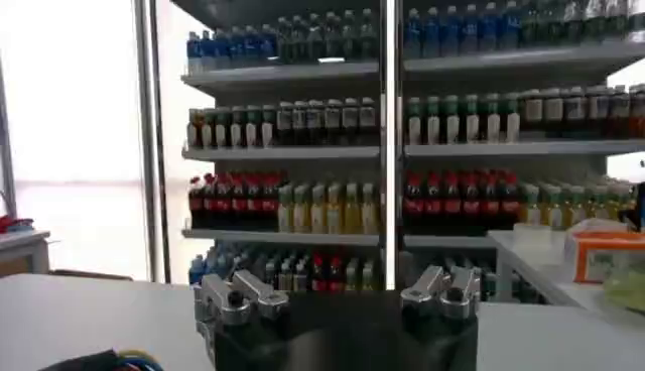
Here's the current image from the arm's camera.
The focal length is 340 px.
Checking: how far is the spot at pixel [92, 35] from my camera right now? 2.25 m
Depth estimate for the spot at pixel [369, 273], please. 1.39 m
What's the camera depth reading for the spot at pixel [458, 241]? 1.27 m
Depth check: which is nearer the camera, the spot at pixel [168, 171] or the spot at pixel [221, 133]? The spot at pixel [221, 133]
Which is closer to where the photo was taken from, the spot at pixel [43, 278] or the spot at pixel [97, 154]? The spot at pixel [43, 278]
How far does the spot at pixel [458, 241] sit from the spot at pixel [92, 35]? 2.63 m
